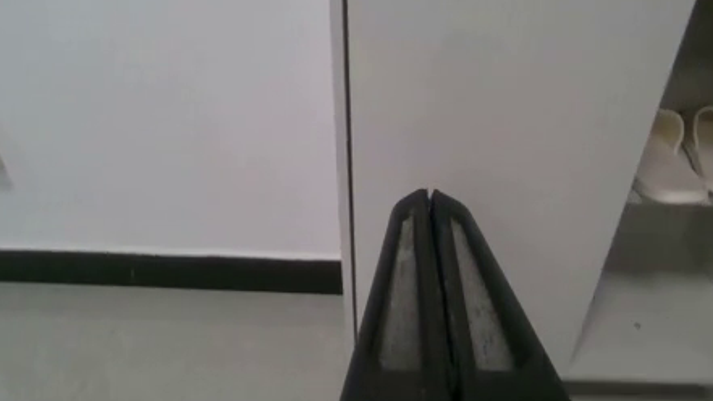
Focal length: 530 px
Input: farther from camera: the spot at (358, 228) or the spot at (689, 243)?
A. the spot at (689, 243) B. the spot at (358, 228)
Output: A
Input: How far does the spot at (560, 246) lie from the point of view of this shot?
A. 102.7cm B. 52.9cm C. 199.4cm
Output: B
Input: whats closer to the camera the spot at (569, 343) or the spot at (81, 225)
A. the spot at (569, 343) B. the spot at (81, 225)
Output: A
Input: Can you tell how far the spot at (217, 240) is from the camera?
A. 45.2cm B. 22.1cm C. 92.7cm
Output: C
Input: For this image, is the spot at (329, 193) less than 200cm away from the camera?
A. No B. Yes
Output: B
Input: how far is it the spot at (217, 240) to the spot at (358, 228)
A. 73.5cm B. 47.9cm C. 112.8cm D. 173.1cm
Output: B
